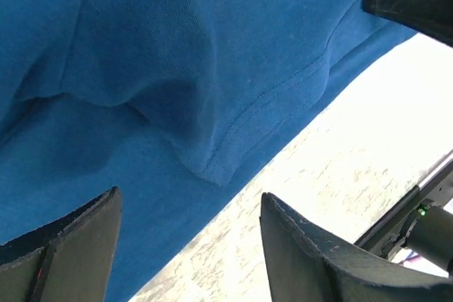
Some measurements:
**Question:** How far apart sideways are the gripper tips and the navy cloth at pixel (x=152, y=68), and in what direction (millimeters)?
**Answer:** left 15

**Question:** What's the along-axis gap between the gripper tips and the navy cloth (millimeters)? Digits only.
**Answer:** 35

